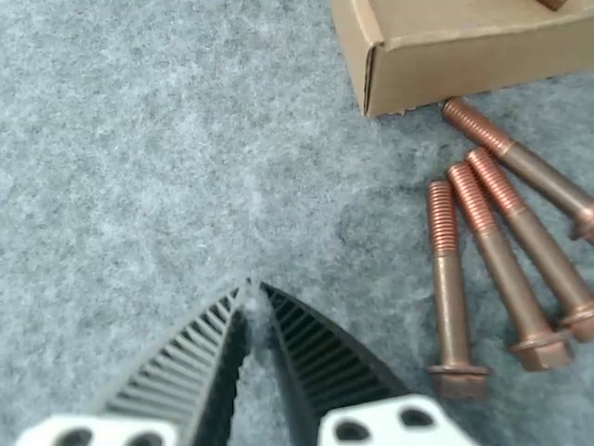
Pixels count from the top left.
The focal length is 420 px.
In the real scene, the point at x=239, y=341 and the point at x=116, y=263 are separated by 7.5 centimeters, point to point.
In the real scene, the point at x=87, y=136 and the point at x=586, y=114 are separated by 20.0 centimeters, point to point.
In the real scene, the point at x=123, y=21 and the point at x=120, y=231 are separated by 9.7 centimeters, point to point.
The point at x=522, y=189 lies at roughly 15.5 centimeters from the camera.
Seen from the camera, the point at x=586, y=114 lies at a depth of 16.1 centimeters.
In the depth comparison of the point at x=116, y=263 and the point at x=123, y=21, the closer one is the point at x=116, y=263.
The nearer to the camera, of the point at x=87, y=136 and the point at x=239, y=341, is the point at x=239, y=341.
The estimated depth of the point at x=120, y=231 from the camera is 16.6 centimeters.
